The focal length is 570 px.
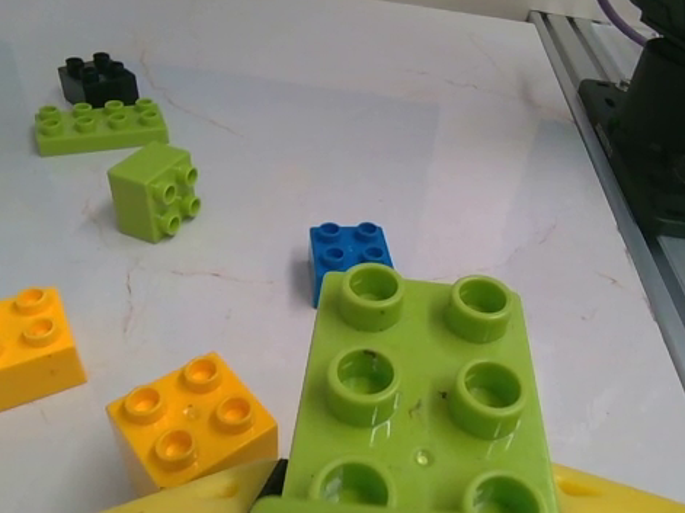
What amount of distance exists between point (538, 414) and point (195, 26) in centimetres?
47.2

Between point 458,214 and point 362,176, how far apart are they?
0.191ft

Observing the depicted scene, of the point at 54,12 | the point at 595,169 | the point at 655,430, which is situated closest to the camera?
the point at 655,430

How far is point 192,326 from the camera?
0.734 ft

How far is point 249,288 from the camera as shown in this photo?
0.243m

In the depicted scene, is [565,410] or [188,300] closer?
[565,410]

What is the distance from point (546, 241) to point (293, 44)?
0.280 metres

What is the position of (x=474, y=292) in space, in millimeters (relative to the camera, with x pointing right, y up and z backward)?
(21, -6, -90)

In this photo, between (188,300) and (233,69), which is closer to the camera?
(188,300)

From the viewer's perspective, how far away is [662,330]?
0.789ft

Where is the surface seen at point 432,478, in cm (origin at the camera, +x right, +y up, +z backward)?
(1.1, -2.7, -6.7)

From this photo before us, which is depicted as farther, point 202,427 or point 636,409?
point 636,409

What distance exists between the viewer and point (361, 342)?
0.276 ft

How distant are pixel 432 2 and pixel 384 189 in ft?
1.323

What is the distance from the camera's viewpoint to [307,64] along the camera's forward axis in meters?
0.435

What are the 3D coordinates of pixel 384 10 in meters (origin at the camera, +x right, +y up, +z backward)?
(0.042, 0.239, -0.561)

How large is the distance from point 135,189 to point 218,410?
130 millimetres

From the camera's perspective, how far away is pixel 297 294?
24.2 centimetres

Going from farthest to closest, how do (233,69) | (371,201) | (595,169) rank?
(233,69), (595,169), (371,201)

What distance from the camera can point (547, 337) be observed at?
23.2cm

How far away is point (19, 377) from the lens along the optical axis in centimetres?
18.5

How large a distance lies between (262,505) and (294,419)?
0.137m

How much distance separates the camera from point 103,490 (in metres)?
0.170
